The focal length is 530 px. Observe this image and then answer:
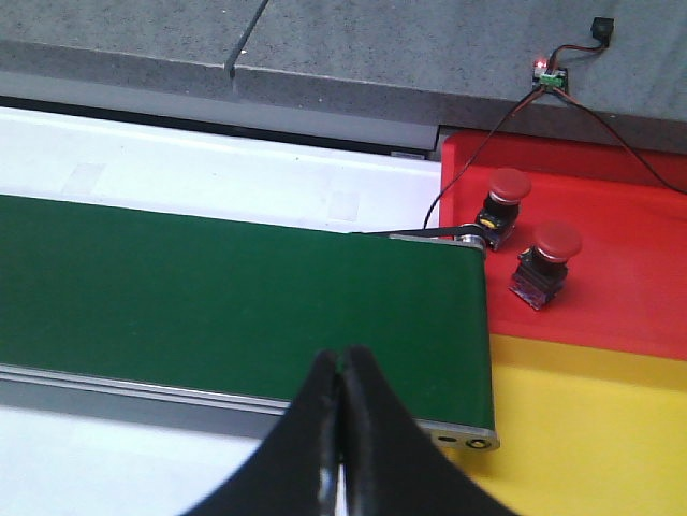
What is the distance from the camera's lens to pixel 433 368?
0.36 m

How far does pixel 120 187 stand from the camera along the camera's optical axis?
55.6 cm

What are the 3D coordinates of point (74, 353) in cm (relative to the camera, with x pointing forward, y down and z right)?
(35.8, 7.2, -17.8)

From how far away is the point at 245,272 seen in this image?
15.87 inches

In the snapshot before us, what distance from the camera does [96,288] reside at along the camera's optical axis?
39.1 cm

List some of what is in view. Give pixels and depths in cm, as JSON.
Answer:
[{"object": "red tray", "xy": [633, 289], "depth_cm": 49.0}, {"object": "yellow tray", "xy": [601, 430], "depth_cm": 40.3}]

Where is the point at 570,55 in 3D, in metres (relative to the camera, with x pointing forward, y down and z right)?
(0.574, -0.204, 0.248)

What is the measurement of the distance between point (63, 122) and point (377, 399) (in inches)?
25.51

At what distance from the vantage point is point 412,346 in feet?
1.21

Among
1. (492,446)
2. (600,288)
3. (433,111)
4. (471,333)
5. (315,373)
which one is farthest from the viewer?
(433,111)

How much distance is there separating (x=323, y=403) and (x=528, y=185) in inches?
16.58

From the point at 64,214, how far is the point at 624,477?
471mm

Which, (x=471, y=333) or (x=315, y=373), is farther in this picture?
(x=471, y=333)

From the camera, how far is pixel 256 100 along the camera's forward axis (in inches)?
22.24

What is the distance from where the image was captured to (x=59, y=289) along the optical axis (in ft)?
1.28

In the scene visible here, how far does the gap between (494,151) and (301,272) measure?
28.8 cm

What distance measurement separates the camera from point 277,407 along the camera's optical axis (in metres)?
0.34

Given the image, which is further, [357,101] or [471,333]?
[357,101]
